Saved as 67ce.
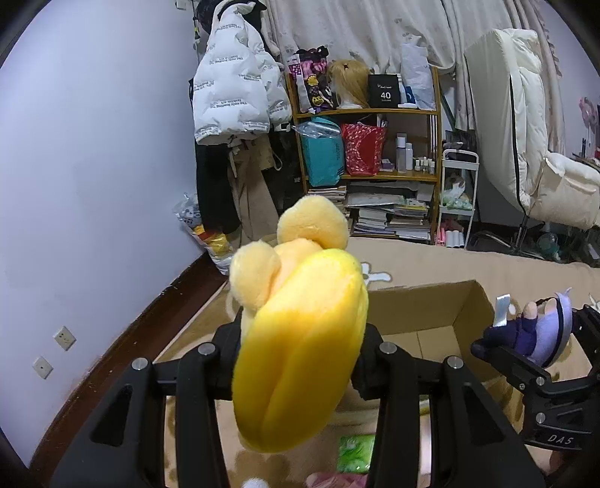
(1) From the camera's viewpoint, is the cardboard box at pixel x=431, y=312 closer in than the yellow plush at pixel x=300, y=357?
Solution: no
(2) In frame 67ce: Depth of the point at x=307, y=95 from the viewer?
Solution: It's about 90.3 cm away.
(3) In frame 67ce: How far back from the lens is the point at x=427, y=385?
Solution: Its depth is about 6.2 cm.
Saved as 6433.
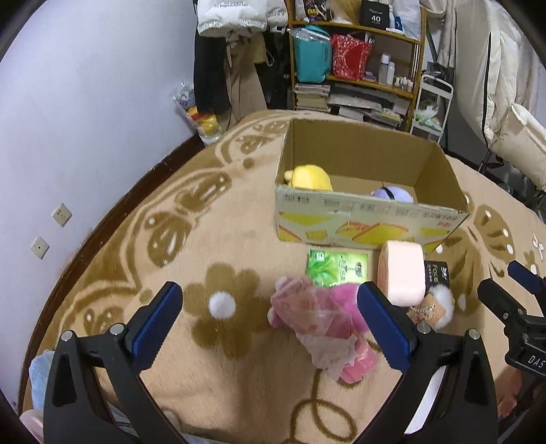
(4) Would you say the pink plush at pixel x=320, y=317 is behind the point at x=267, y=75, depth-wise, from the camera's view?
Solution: no
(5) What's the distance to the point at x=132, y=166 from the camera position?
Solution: It's about 95.9 cm away.
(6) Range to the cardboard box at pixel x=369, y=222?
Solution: Its depth is about 22.2 cm.
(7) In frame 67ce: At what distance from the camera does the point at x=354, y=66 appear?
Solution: I'd estimate 81.9 cm.
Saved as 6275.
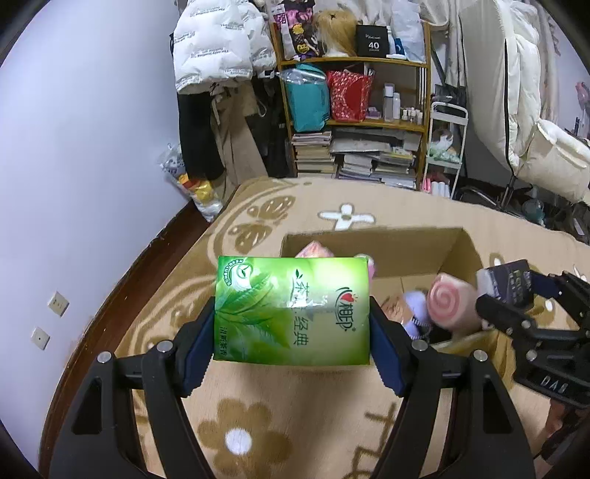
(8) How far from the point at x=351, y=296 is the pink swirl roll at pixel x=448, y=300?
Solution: My estimate is 18.3 cm.
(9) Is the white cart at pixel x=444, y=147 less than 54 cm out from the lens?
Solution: no
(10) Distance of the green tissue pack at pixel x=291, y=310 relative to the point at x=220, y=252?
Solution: It comes to 37.8 cm.
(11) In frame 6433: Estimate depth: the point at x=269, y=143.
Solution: About 45.4 cm from the camera.
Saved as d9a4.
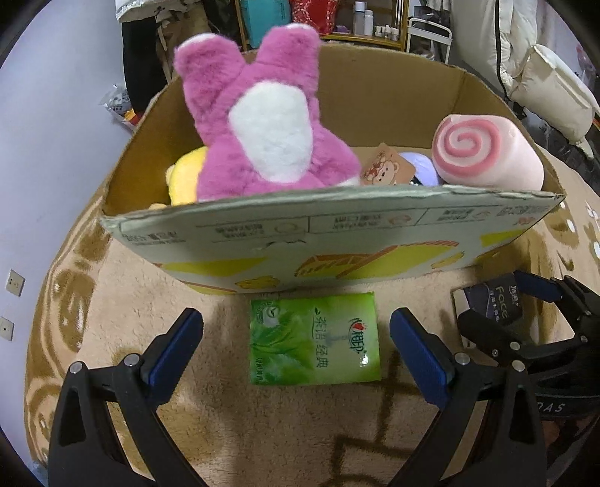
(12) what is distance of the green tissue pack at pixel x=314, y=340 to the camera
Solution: 12.0 cm.
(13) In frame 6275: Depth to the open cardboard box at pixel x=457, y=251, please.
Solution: 25.6 cm from the camera.
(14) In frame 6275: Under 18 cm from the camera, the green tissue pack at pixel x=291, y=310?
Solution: yes
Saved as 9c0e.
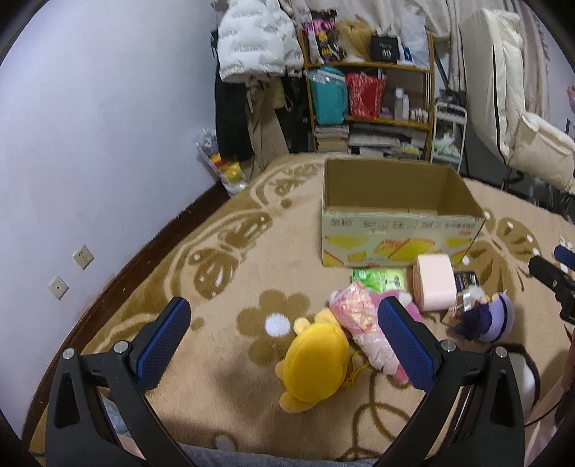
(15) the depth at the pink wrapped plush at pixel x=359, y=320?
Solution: Roughly 21.1 cm.
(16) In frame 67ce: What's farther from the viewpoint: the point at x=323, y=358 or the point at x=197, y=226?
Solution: The point at x=197, y=226 is the farther one.
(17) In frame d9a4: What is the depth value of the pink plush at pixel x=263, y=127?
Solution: I'd estimate 8.2 cm.
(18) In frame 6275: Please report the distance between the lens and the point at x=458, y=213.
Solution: Roughly 43.4 cm.
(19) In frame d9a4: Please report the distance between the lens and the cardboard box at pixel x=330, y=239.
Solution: Close to 8.7 cm.
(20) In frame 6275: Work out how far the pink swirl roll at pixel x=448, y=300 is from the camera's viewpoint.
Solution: Its depth is about 20.1 cm.
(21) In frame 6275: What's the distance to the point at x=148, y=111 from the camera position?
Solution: It's roughly 83.9 cm from the lens.
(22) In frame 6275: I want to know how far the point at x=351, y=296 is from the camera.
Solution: About 9.9 cm.
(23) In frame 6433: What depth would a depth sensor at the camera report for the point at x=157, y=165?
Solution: Around 110.7 cm.
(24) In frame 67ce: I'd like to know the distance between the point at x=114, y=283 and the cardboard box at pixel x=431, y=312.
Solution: About 117.3 cm apart.
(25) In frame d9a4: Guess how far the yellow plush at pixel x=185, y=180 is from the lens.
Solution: About 10.5 cm.
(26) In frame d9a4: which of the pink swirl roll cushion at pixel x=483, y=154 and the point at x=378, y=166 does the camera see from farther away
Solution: The farther one is the point at x=378, y=166.
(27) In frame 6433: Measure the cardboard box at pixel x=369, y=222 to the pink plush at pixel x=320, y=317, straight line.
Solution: The distance is about 12.0 cm.
